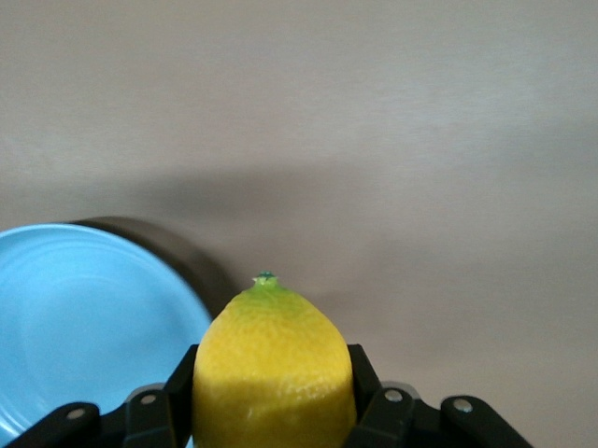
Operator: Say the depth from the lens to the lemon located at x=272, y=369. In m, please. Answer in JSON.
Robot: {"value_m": 0.111}
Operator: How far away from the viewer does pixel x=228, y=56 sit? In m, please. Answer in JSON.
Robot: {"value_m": 0.216}
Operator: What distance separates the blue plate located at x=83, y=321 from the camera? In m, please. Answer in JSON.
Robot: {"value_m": 0.245}
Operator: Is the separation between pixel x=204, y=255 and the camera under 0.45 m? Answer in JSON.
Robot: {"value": true}
